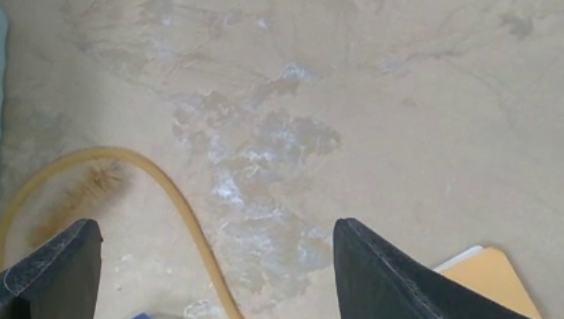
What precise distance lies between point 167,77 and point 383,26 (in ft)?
0.549

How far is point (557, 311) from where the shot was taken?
40.4cm

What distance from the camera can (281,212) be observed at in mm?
431

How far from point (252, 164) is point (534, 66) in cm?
21.0

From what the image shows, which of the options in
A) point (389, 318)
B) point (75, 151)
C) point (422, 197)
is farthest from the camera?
point (75, 151)

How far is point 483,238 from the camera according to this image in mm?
416

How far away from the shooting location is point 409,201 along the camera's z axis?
1.395 feet

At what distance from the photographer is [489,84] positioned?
43.6 cm

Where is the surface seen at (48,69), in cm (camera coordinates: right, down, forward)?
(-19.0, -7.4, 46.8)

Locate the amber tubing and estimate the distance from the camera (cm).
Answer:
(204, 255), 42.7 cm

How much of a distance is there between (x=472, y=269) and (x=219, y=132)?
0.200m

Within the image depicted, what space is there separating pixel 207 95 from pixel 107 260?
146 mm

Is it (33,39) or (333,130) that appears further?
(33,39)

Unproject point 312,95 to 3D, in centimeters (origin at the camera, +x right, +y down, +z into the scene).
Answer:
(2.2, -4.7, 44.5)

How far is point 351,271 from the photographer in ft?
0.425

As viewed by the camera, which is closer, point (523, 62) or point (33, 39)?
point (523, 62)

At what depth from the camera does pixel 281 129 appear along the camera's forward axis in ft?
1.452

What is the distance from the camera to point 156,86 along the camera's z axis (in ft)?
1.499
